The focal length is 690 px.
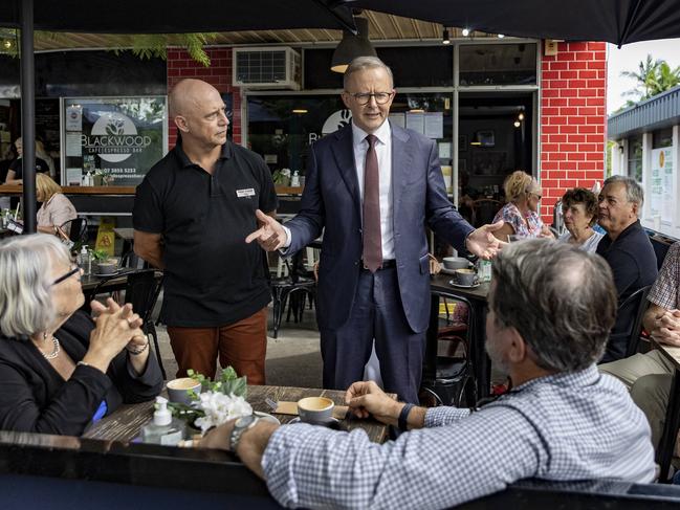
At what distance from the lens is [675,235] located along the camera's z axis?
2762 centimetres

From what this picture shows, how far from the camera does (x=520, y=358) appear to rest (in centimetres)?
136

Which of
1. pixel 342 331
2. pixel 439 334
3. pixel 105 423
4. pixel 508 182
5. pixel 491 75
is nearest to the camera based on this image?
pixel 105 423

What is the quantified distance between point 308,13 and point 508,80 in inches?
228

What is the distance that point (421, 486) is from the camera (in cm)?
112

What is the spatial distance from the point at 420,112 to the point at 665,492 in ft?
27.3

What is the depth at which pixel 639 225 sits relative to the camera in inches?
149

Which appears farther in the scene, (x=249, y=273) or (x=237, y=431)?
(x=249, y=273)

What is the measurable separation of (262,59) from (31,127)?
21.4 feet

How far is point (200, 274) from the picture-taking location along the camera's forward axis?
120 inches

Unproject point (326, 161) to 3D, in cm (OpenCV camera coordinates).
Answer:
(-6, -41, 302)

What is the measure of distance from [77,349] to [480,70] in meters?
7.72

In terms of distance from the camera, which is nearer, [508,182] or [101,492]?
[101,492]

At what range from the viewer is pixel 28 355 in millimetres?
1862

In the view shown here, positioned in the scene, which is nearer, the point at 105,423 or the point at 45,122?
the point at 105,423

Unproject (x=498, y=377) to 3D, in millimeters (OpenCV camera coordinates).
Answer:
(1233, 956, 5406)

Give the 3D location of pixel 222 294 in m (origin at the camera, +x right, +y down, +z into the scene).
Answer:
(-0.52, 0.18, 3.06)

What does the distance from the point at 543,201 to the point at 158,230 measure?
6506 millimetres

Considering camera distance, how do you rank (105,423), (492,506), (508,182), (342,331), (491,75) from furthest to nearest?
(491,75) → (508,182) → (342,331) → (105,423) → (492,506)

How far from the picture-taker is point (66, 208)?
7.50m

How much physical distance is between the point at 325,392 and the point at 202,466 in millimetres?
999

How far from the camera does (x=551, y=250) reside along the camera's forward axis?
1311 mm

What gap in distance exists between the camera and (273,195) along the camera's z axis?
11.0 ft
